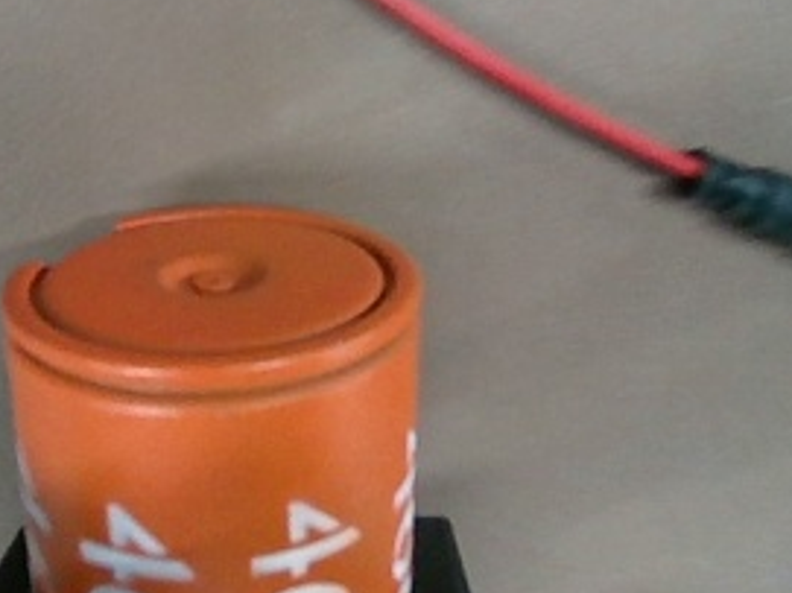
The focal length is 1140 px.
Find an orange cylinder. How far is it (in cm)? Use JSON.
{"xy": [211, 360], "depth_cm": 10.7}
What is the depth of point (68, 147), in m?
0.147
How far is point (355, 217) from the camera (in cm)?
15.5
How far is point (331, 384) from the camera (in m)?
0.109
